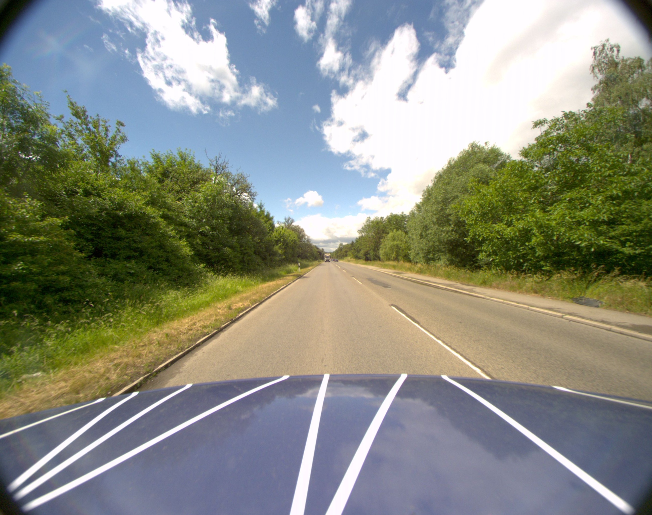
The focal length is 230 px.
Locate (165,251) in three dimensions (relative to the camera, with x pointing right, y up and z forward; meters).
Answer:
(-7.25, 0.40, 10.26)

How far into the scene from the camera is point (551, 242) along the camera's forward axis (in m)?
9.79

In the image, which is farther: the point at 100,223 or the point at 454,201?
the point at 454,201

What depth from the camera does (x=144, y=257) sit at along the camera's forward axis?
363 inches

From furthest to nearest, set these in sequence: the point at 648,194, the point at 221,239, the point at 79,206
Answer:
the point at 221,239, the point at 648,194, the point at 79,206

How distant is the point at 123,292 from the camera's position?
22.8 feet

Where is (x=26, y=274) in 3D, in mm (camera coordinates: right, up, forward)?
(-6027, -282, 4581)

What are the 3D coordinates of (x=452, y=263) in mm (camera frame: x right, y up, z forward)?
(10284, -313, 18863)

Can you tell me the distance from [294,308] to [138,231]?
7.21 meters

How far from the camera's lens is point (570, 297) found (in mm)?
8064

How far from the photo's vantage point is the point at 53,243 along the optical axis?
549cm

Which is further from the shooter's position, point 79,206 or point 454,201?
point 454,201

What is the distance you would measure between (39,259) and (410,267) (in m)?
23.7

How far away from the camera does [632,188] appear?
8.73 meters

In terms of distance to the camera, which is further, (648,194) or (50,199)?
(648,194)

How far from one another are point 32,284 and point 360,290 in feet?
32.6

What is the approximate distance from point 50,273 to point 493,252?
16.5 m

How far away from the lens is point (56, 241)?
5545 millimetres

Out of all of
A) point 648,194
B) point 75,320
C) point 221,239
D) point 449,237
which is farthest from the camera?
point 449,237

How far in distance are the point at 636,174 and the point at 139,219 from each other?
1954 centimetres

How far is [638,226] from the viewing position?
7666 mm

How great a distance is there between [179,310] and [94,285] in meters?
2.22

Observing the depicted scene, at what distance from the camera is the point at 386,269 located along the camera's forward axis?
30248 mm
